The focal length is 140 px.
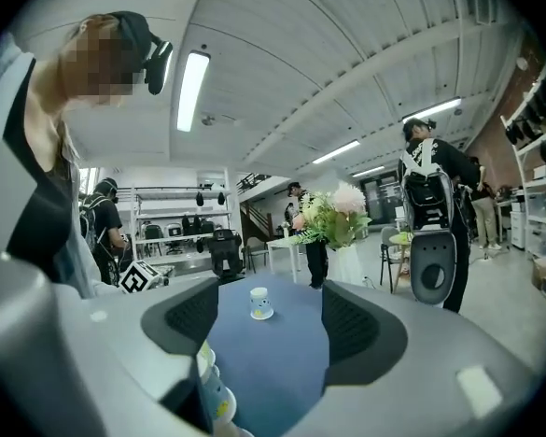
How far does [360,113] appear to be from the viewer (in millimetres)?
2075

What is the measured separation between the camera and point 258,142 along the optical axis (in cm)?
292.4

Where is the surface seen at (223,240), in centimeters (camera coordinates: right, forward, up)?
(-73.5, 202.8, -33.1)

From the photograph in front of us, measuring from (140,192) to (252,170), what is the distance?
9.395 feet

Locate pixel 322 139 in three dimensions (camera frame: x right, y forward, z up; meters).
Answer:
(1.212, 3.048, 1.905)

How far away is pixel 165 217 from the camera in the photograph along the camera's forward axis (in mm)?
2257

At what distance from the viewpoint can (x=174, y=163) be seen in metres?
2.707

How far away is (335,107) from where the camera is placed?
1967mm

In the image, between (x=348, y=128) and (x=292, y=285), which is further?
(x=348, y=128)

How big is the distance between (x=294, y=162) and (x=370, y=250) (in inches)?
133.38

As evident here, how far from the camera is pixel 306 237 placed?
0.316 meters

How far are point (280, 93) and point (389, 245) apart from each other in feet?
8.358

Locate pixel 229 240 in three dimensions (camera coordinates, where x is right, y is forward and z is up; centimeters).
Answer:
(-66.6, 208.4, -33.7)

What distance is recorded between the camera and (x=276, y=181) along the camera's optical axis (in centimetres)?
516.3

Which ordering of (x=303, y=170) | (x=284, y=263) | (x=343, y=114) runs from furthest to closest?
1. (x=303, y=170)
2. (x=284, y=263)
3. (x=343, y=114)

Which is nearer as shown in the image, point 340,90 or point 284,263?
point 340,90

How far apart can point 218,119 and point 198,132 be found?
52.6cm

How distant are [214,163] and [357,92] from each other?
335.2 cm

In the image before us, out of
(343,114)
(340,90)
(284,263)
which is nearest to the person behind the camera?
(340,90)

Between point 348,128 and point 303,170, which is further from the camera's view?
point 303,170

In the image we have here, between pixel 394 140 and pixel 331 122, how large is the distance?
7.692 feet

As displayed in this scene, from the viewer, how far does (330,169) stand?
15.564ft

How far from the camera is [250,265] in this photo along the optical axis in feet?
11.357
